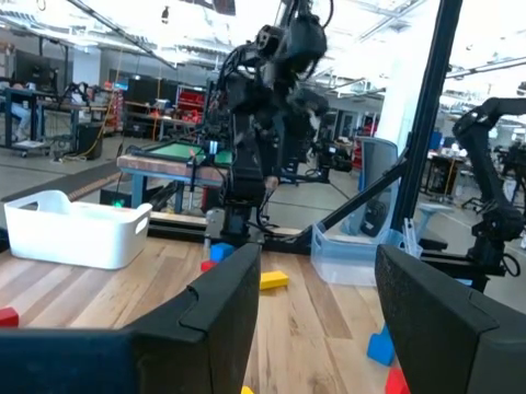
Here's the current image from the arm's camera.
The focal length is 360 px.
[request] Is the tool center point of the end effector to the left of the red bar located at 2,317?
[reply] Nope
[request] Which lateral direction increases the gripper's distance from the small blue block located at 380,348?
[reply] left
[request] Would a 100mm forward shift leave the gripper's fingertips beyond the red bar?
[reply] Nope
